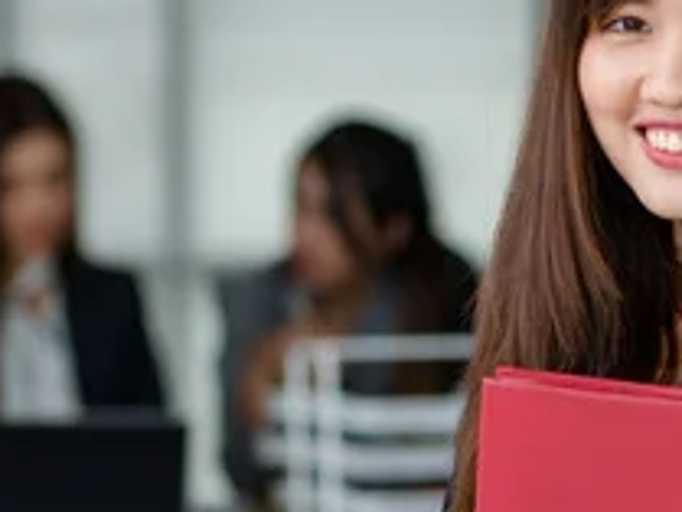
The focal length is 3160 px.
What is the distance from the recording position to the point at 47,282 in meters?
5.25

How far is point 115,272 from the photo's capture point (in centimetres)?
531

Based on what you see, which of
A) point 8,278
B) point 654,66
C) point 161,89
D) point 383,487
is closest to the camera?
point 654,66

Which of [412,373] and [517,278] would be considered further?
[412,373]

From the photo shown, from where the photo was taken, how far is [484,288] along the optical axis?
1.74m

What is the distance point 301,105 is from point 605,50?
6.28 meters

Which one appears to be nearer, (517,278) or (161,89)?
(517,278)

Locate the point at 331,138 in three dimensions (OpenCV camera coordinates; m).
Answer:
(-0.02, -0.19, 5.23)

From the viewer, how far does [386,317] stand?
5066 millimetres

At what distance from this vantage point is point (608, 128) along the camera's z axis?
5.39 ft

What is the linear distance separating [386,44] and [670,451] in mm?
6405

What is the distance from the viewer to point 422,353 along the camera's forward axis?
4364mm

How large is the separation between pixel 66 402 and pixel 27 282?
212 mm

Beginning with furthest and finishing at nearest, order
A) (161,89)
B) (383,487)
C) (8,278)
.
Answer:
1. (161,89)
2. (8,278)
3. (383,487)

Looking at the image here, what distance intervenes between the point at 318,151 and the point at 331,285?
0.22 meters

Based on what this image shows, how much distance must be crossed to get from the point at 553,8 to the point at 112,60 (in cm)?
622

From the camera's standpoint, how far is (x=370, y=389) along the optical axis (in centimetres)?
453

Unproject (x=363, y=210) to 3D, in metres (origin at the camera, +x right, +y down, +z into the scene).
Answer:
(0.04, -0.07, 5.19)

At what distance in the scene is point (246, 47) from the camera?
311 inches

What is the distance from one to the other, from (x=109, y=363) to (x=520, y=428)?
3719 mm

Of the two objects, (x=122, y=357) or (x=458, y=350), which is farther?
(x=122, y=357)

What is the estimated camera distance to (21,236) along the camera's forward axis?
201 inches

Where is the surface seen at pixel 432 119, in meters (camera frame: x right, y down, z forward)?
(0.23, -0.34, 7.95)
